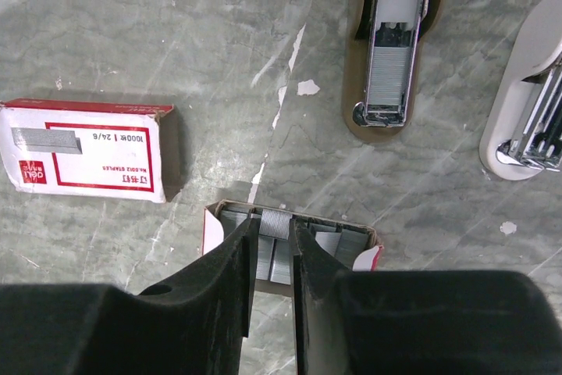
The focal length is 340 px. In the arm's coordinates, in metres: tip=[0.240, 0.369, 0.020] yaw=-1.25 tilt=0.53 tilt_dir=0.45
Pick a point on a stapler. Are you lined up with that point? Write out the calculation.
Stapler: pixel (559, 62)
Going straight down, the gripper lands at: (275, 221)
Error right in the image ≈ 0.098 m
Error up in the image ≈ 0.069 m
Image right, in the arm's axes = (cos(yaw), sin(yaw)) = (cos(-1.25), sin(-1.25)) = (0.315, -0.949)
Image up, in the arm's axes = (-sin(yaw), cos(yaw)) = (0.949, 0.315)
Move = error right × image right + error up × image up = 0.098 × (0.315, -0.949) + 0.069 × (0.949, 0.315) = (0.096, -0.071) m
Goal = tip + move = (0.240, 0.369) + (0.096, -0.071) = (0.336, 0.298) m
Length of the move = √(0.096² + (-0.071)²) = 0.119 m
Lined up (within 0.02 m)? 0.119 ≥ 0.02, so no
